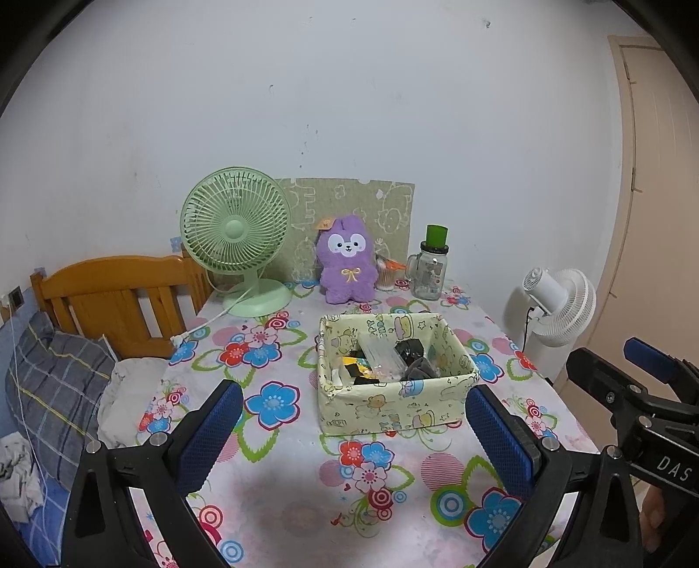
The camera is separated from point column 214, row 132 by 20.1 inches.
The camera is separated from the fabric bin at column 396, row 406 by 11.6 inches.
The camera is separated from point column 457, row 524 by 8.3 inches.
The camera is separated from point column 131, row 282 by 24.3 inches.
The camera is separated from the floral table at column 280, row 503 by 9.3 inches.
